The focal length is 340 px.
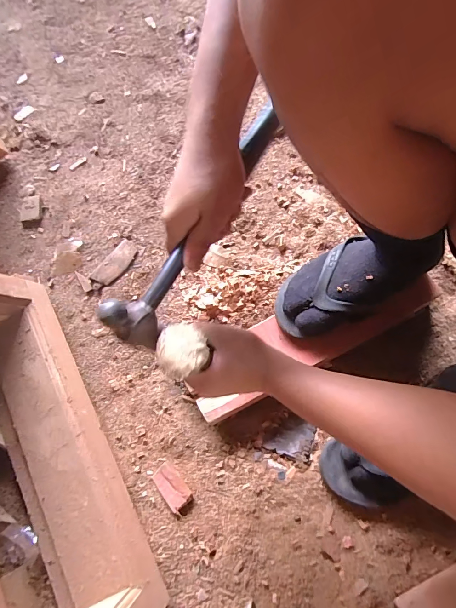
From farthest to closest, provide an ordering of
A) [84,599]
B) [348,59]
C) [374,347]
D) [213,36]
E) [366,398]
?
[374,347], [84,599], [366,398], [213,36], [348,59]

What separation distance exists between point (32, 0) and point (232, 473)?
1091 millimetres

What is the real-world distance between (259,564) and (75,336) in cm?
43.5

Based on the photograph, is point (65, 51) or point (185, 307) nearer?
point (185, 307)

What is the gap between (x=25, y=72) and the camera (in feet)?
2.40

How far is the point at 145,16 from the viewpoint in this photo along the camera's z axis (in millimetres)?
754

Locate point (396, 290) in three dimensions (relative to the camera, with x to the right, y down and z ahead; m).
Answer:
(0.235, -0.018, 0.475)

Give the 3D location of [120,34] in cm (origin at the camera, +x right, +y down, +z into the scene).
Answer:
(-23.8, -59.3, 74.9)

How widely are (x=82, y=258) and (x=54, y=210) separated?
11.4cm

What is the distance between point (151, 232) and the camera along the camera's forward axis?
61.4cm

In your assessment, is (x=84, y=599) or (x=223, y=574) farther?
(x=223, y=574)

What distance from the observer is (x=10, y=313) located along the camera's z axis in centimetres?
49.4

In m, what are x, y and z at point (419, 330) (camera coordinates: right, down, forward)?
(0.311, 0.044, 0.550)

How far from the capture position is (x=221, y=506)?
48.6 cm

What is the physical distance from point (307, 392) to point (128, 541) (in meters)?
0.31

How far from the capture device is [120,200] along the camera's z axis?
2.065ft

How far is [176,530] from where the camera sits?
480 mm

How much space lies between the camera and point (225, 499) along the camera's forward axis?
1.604 feet

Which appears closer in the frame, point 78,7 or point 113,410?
point 113,410

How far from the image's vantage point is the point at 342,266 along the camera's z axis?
0.49 m

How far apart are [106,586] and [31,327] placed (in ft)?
1.15

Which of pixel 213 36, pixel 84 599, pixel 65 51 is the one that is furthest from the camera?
pixel 65 51

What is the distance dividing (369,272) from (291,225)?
0.20 meters
